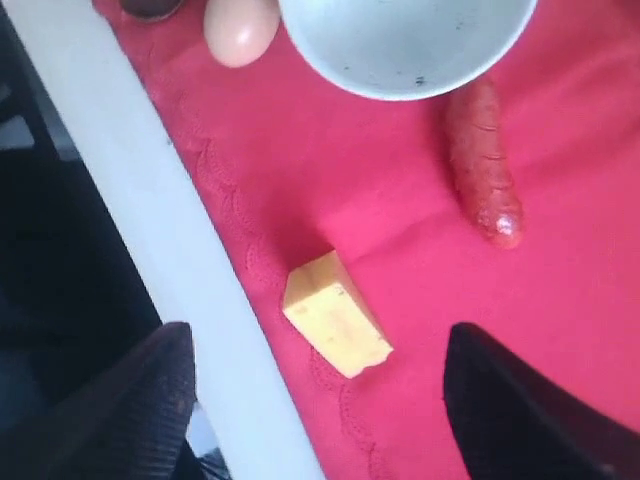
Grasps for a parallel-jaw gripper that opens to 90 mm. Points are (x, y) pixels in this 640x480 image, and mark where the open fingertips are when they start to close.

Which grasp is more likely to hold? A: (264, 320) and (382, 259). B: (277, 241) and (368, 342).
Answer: A

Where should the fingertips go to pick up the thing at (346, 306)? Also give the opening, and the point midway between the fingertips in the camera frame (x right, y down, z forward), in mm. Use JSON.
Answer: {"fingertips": [[294, 339], [378, 289]], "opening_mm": 57, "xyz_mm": [10, 55, 282]}

